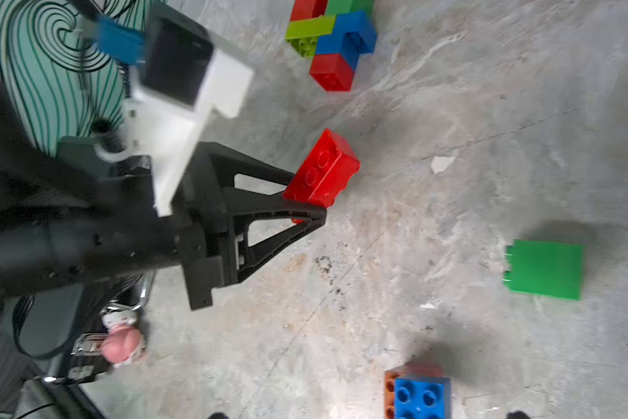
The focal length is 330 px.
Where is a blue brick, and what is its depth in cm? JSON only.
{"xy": [421, 400], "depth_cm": 20.0}
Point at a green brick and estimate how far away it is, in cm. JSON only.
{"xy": [545, 263], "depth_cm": 20.9}
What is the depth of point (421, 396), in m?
0.199
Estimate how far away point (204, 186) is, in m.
0.195
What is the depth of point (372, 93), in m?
0.335
